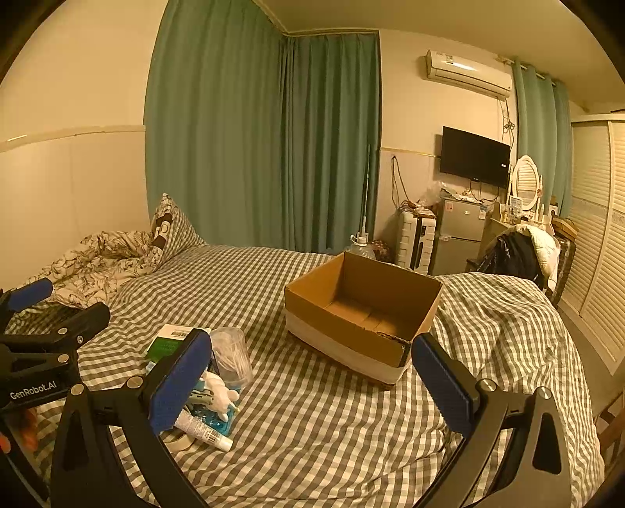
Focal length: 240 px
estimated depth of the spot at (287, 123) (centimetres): 203
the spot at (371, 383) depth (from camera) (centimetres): 33
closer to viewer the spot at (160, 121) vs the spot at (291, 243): spot at (160, 121)
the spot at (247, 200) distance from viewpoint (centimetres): 164
